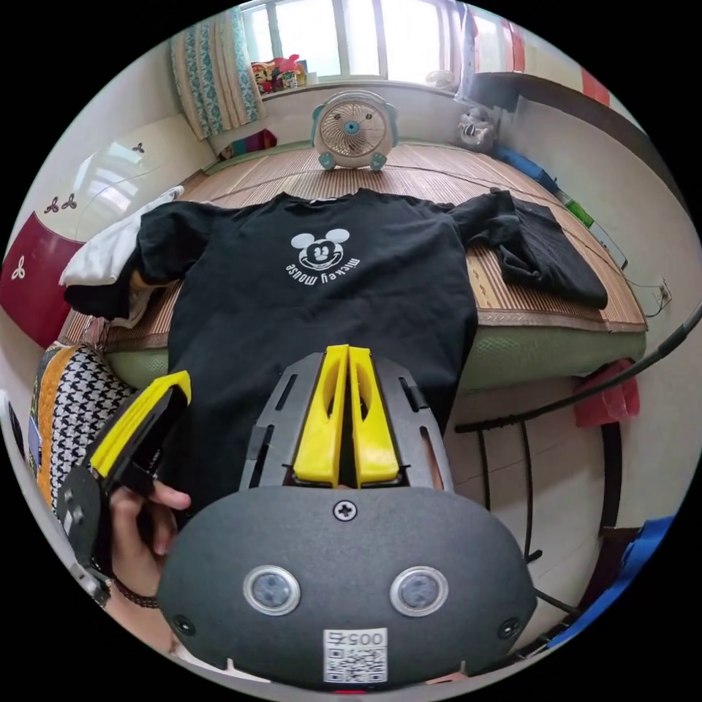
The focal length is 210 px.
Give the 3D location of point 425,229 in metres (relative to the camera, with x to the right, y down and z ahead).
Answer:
(0.169, -0.297, 0.417)

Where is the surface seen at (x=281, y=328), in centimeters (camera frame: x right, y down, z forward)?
(-13.0, -4.8, 35.1)

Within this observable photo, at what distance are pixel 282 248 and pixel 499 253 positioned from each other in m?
0.53

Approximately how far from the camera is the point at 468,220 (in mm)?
396

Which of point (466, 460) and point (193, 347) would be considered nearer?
point (193, 347)

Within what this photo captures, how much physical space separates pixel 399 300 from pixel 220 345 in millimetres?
342

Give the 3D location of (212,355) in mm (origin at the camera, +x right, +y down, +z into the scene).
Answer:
(-264, -1, 328)

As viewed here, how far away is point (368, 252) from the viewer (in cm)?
41.0

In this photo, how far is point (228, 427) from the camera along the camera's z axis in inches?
10.69

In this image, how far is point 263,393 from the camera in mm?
294

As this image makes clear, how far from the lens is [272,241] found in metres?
0.45

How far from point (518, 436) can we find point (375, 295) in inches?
40.26

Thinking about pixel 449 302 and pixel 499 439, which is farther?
pixel 499 439

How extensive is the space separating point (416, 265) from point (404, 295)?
0.08m

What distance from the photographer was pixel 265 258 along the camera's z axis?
0.43m

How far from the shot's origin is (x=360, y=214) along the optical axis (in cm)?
48.3

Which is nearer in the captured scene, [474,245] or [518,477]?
[474,245]

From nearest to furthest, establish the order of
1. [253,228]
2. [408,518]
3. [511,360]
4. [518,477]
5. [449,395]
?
[408,518] < [449,395] < [511,360] < [253,228] < [518,477]

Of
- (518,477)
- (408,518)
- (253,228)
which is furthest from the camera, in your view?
(518,477)

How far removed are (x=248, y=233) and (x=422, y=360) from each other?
1.814 feet

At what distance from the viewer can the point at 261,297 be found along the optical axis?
1.262 feet

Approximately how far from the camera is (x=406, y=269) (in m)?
0.38

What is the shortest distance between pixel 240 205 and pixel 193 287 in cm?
46.2
